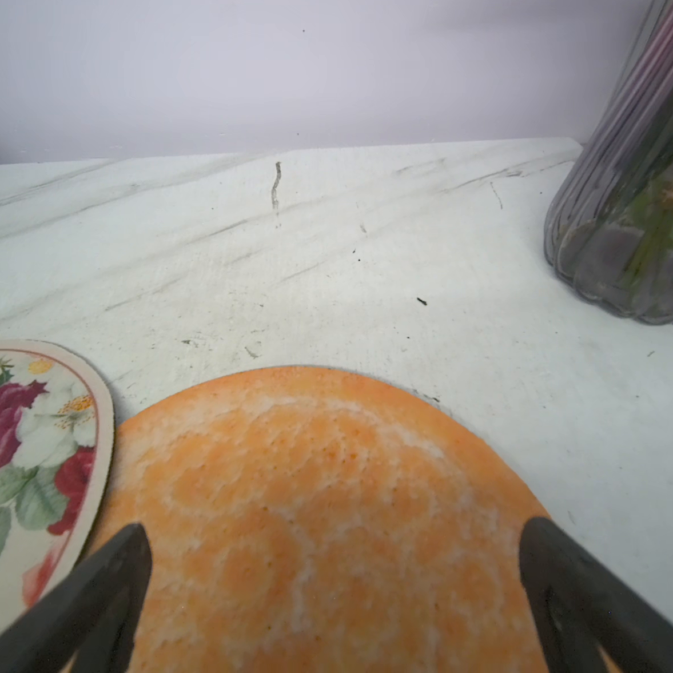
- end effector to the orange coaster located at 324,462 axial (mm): 59
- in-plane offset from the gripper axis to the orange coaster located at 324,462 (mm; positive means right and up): -4, -33
